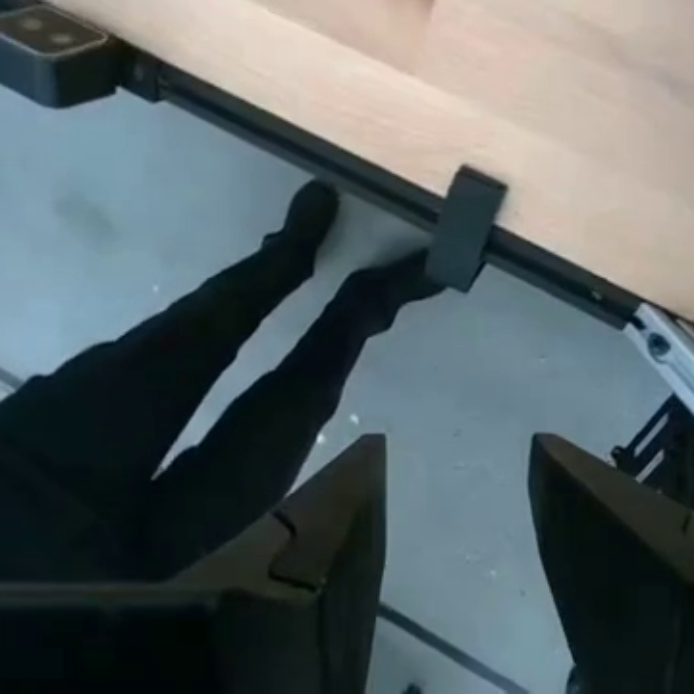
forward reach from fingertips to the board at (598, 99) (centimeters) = 18
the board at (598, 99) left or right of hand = right
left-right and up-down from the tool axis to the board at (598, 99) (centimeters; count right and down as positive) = (7, -6)
